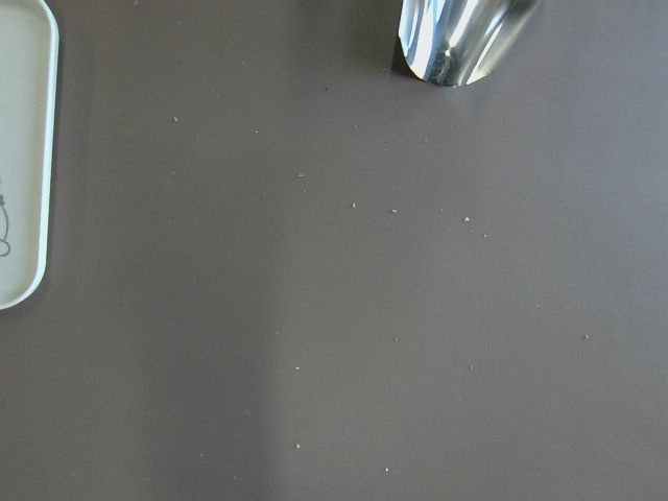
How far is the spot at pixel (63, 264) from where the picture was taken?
Maybe 33.8 cm.

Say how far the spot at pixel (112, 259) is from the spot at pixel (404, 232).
I'd say 20.7 cm.

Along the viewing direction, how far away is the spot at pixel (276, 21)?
The camera is 33.7 cm from the spot at pixel (276, 21).

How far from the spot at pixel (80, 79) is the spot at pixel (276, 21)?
I'd say 14.2 cm.

